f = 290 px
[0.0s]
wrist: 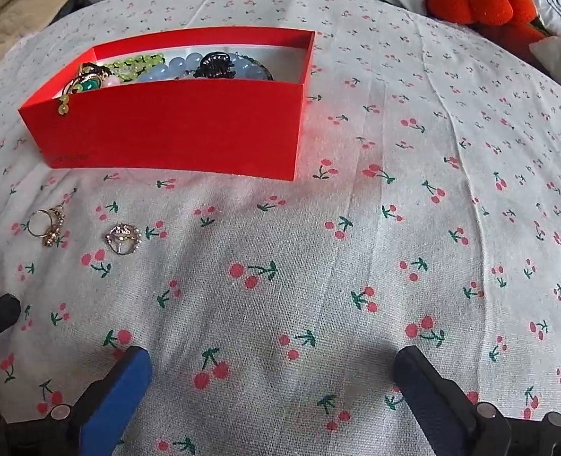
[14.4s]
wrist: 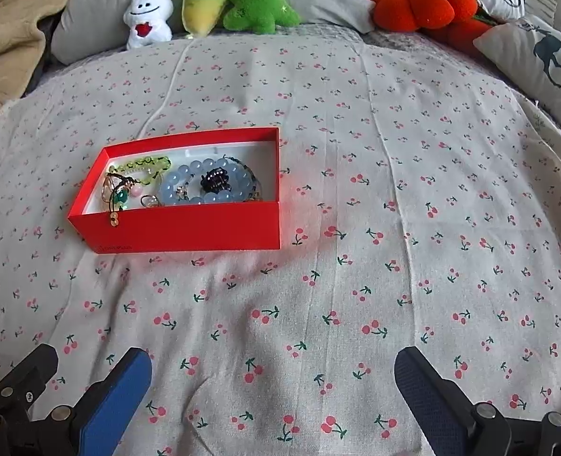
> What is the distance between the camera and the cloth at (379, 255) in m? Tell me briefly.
Looks like 0.230 metres.
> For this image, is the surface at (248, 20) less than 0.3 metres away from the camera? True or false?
false
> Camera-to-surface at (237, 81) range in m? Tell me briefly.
That's 0.387 metres.
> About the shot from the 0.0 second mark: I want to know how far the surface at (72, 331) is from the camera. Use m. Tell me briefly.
It's 0.099 metres away.
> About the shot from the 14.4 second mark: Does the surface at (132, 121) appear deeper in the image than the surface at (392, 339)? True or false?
true
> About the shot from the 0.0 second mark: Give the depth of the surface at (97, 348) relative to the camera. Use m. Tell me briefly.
Maybe 0.095 metres.
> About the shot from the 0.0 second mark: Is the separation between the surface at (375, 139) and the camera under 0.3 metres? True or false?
true
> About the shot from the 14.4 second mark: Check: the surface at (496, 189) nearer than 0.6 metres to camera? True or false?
true
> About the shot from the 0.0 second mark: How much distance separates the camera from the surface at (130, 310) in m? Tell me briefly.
Looks like 0.108 metres.
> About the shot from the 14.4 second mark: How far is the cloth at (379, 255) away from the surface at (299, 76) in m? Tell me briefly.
roughly 0.307 metres
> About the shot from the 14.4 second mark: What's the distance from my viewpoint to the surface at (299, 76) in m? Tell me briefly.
Roughly 0.397 metres from the viewpoint.
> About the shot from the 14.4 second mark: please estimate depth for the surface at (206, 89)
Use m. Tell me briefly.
It's roughly 0.393 metres from the lens.
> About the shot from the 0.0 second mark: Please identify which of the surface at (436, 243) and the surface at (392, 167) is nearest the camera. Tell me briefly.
the surface at (436, 243)
